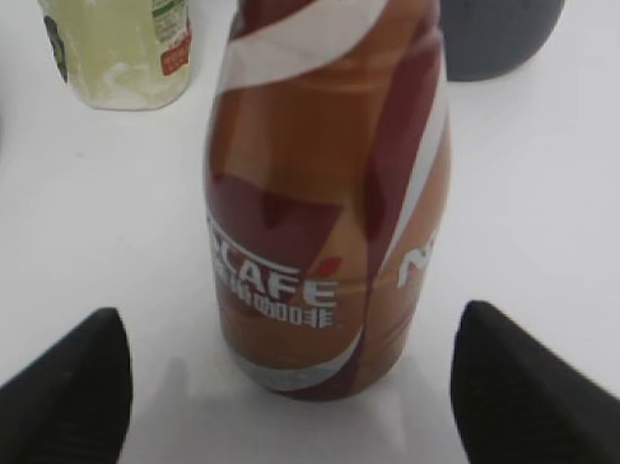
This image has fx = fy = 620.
Camera distance of pixel [196, 170]?
9.2 in.

Camera distance of pixel [521, 243]?
8.4 in.

Camera distance of pixel [595, 323]?
7.6 in.

Camera distance of pixel [40, 444]?
3.2 in.

